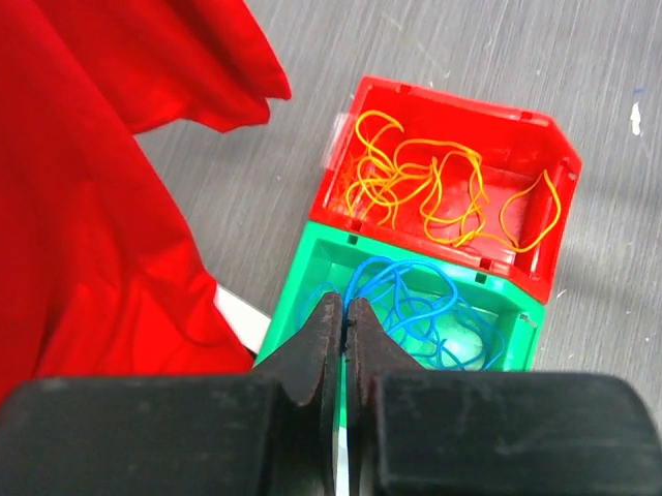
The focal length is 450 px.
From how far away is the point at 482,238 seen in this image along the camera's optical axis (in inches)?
14.35

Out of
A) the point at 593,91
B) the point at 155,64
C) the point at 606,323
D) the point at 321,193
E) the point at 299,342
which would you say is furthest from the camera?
the point at 593,91

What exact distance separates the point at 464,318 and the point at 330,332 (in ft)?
0.893

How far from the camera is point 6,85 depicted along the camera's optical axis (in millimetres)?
194

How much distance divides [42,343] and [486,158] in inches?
15.14

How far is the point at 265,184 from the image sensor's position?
410 mm

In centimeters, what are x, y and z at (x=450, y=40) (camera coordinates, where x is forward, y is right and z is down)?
(41.7, 11.3, -19.6)

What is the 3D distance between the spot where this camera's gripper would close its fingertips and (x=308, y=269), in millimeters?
164

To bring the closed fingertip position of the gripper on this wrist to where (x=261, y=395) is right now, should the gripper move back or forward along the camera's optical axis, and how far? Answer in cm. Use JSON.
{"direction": "back", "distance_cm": 11.2}

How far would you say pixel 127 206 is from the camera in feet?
0.898

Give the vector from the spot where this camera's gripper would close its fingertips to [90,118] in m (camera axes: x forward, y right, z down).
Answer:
(0.068, -0.118, -0.081)

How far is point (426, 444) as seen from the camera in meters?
0.031

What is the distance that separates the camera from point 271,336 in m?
0.296

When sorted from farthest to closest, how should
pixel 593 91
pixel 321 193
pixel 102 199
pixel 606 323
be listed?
pixel 593 91
pixel 606 323
pixel 321 193
pixel 102 199

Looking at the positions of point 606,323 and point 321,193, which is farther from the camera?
point 606,323

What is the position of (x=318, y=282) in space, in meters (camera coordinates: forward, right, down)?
(0.342, -0.009, 0.026)

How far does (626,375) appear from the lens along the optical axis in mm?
329

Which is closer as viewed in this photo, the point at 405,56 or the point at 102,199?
the point at 102,199

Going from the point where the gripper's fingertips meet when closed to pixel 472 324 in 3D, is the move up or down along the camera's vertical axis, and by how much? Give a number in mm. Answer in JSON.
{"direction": "down", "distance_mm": 43}

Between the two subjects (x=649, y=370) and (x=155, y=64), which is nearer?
(x=155, y=64)

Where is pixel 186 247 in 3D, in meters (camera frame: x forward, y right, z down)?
(0.312, -0.099, 0.000)

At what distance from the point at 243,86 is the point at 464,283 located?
197 mm

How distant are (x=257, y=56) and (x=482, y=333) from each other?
0.258 metres

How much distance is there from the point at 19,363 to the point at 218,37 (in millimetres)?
271

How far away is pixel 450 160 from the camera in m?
0.370

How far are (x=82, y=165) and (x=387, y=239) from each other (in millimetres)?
188

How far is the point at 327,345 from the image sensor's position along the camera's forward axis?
99 mm
